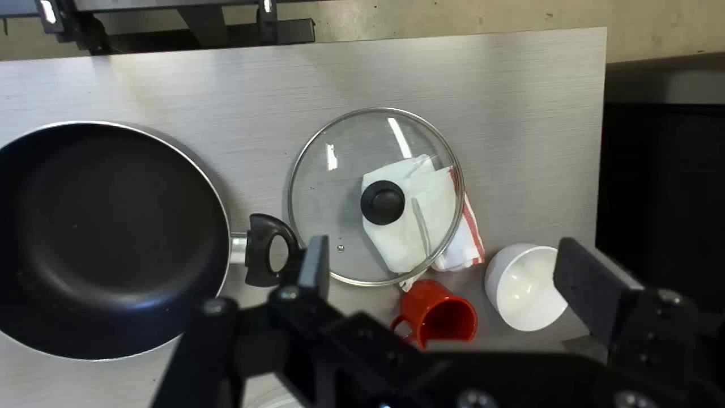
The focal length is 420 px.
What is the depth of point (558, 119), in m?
0.632
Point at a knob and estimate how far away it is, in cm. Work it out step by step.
Position in the image: (383, 202)
Edge pixels: (360, 203), (405, 203)
Apparent span = 405 - 360 = 45 px
Actual span: about 5.9 cm
Distance from the camera = focal length * actual span / apparent span = 420 * 5.9 / 45 = 55.1 cm
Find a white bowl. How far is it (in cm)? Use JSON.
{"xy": [524, 289], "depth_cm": 64.4}
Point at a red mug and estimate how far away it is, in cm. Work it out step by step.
Position in the image: (427, 306)
Edge pixels: (400, 297), (472, 341)
Apparent span = sqrt((472 - 400)^2 + (341 - 297)^2) = 84 px
Actual span: about 11.6 cm
Distance from the camera = focal length * actual span / apparent span = 420 * 11.6 / 84 = 58.0 cm
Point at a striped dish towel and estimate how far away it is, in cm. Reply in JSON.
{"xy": [461, 247], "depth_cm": 60.2}
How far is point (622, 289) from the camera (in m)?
0.124
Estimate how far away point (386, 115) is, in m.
0.564
